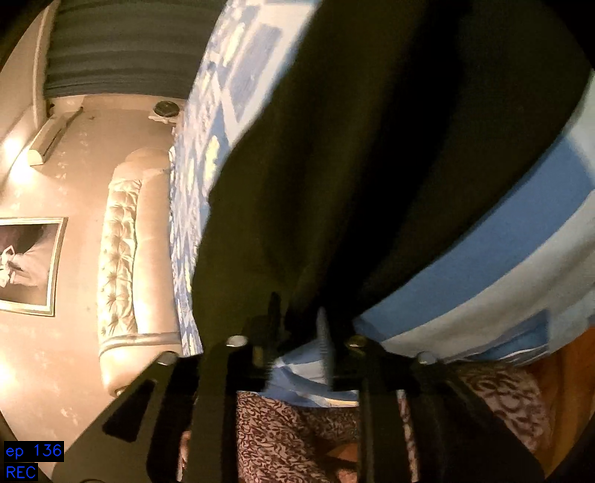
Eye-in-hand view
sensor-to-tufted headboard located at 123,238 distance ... 1214 mm
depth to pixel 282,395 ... 311 mm
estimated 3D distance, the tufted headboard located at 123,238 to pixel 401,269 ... 1660 mm
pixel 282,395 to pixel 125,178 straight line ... 1913 mm
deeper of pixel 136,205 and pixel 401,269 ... pixel 136,205
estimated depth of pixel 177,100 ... 2262 mm
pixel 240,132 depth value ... 277 mm
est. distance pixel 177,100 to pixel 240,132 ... 2992 mm
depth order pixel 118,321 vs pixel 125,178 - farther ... pixel 125,178
